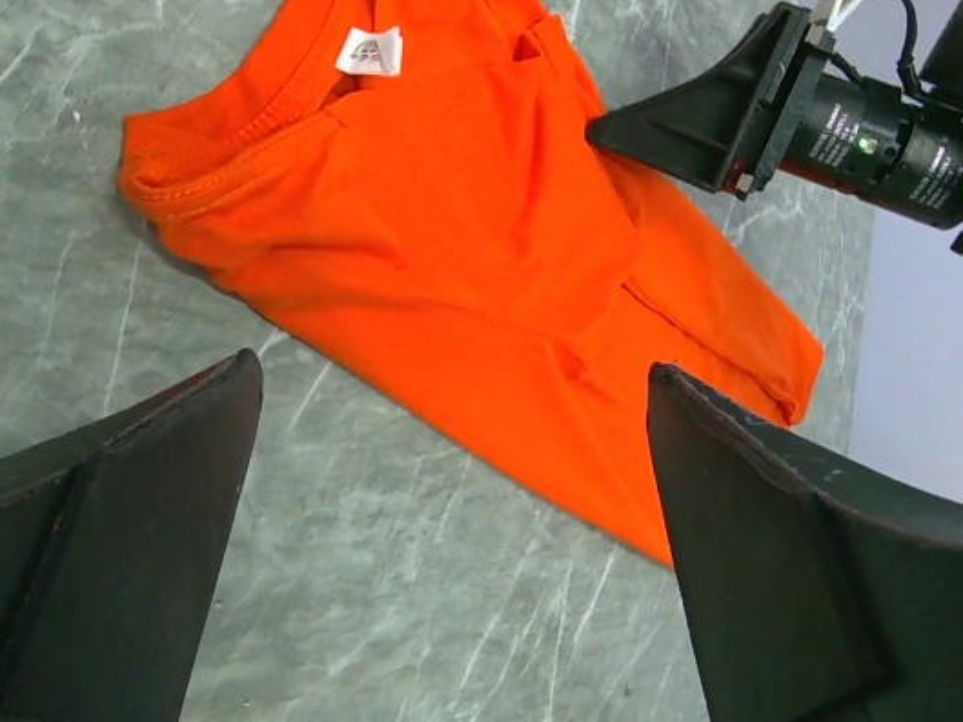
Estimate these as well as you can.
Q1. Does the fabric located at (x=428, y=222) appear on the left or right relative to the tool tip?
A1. left

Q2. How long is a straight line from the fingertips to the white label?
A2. approximately 19.4 cm

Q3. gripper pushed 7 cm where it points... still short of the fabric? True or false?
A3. true

